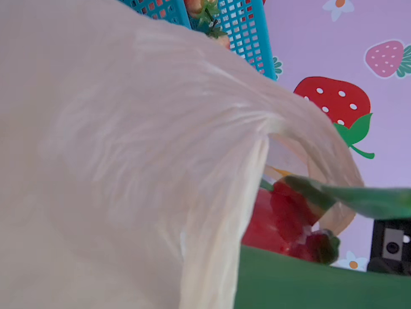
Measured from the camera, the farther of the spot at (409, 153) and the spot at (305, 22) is the spot at (305, 22).
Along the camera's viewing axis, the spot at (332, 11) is 26.1 in out.
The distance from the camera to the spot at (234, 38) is 20.9 in.
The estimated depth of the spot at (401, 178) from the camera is 24.0 in.
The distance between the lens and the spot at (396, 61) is 23.9 in.
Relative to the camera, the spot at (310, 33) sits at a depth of 27.2 in.
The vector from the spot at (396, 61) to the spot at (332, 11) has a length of 6.6 in.
